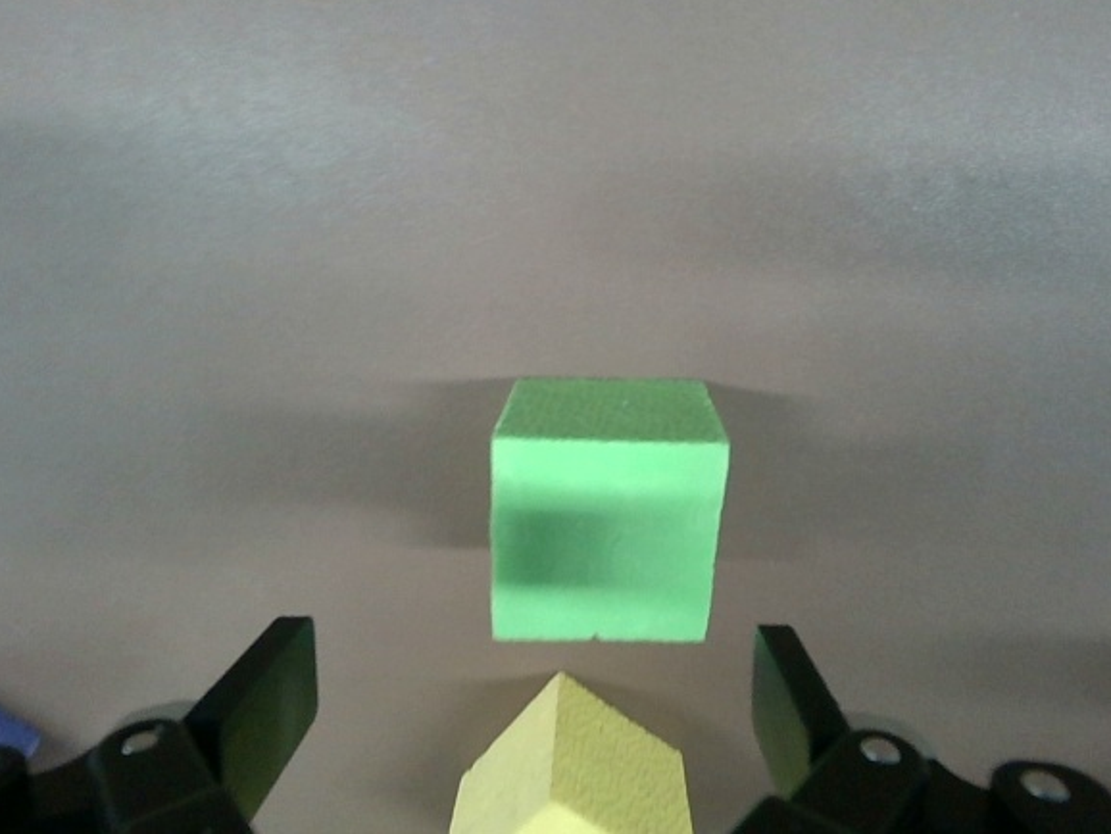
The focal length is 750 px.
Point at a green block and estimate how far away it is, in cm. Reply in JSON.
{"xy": [606, 510], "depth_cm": 19.3}
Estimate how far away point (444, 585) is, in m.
0.269
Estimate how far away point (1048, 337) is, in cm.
23.7
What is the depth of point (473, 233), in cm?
23.4
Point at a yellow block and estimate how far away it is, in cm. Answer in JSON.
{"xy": [573, 761], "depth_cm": 24.4}
